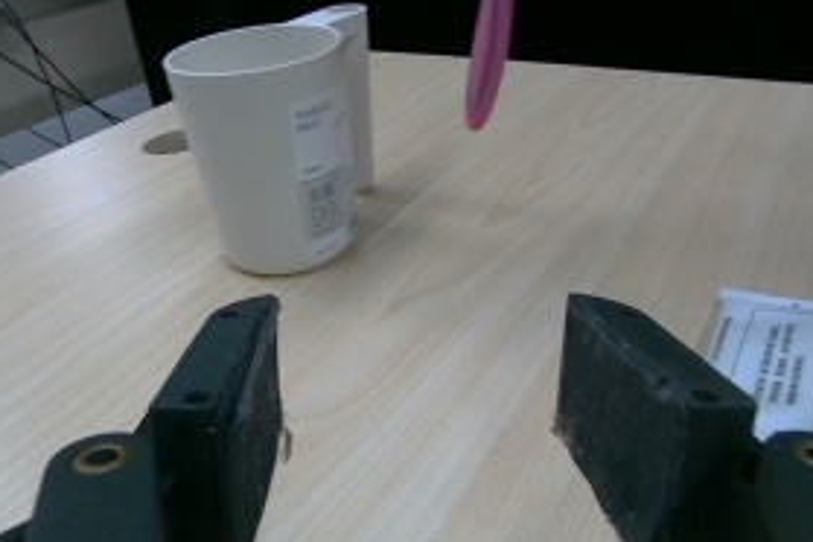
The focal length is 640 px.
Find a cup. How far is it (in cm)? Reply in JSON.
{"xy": [260, 74], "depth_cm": 23.8}
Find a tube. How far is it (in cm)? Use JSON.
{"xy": [779, 348], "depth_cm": 20.4}
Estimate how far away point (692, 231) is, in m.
0.297
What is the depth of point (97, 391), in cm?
24.3
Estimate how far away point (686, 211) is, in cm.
31.4
